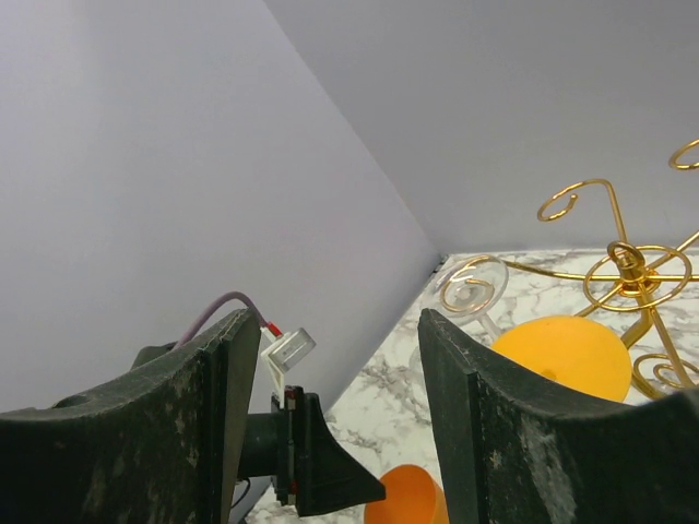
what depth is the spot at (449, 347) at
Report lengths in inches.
It's 4.1 inches away.

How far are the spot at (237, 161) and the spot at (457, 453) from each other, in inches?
approx 31.0 inches

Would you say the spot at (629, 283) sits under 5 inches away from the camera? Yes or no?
No.

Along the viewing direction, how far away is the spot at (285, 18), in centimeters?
Close to 83.1 centimeters.

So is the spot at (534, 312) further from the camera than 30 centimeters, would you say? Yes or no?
Yes.

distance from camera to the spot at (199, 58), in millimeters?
766 millimeters.

